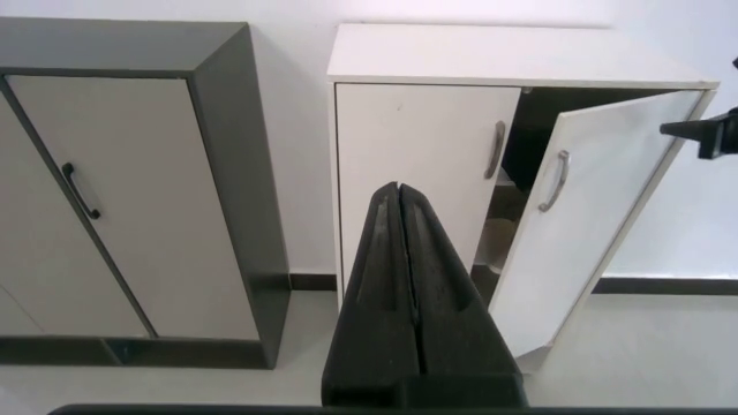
How far is the spot at (578, 225) to the cabinet at (416, 150)? Tell me briefly.
It's about 28.1 centimetres.

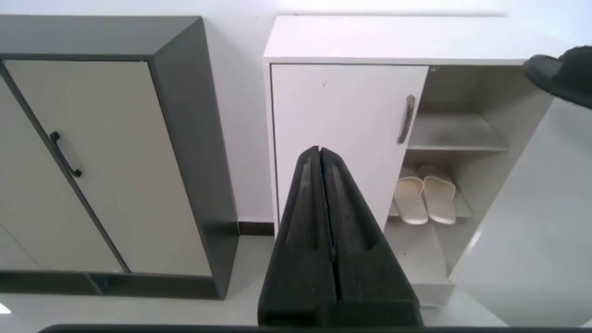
How far is the open door at (541, 222) to the spot at (495, 154)? Tell me briefly.
It's about 14.9 centimetres.

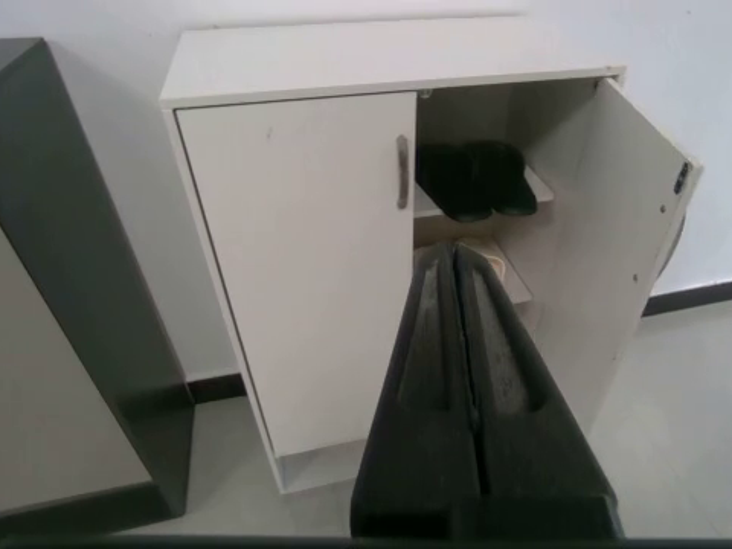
How far is the cabinet at (383, 61) to the black slippers at (478, 177)? Tell me briefly.
It's about 22.7 centimetres.

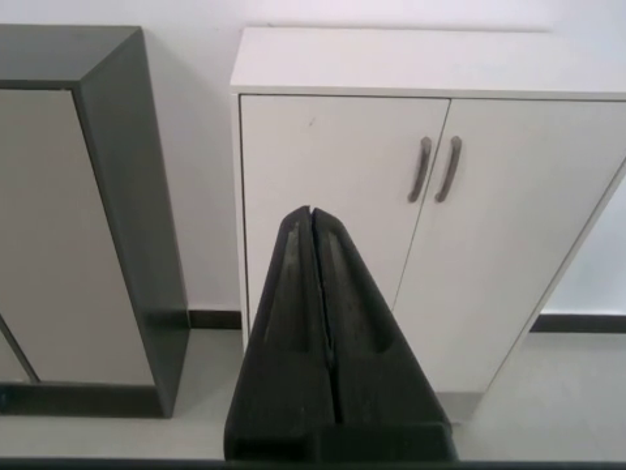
How far is the spot at (228, 364) to the dark cabinet at (4, 208)? Tell me briefly.
It's about 63.1 centimetres.

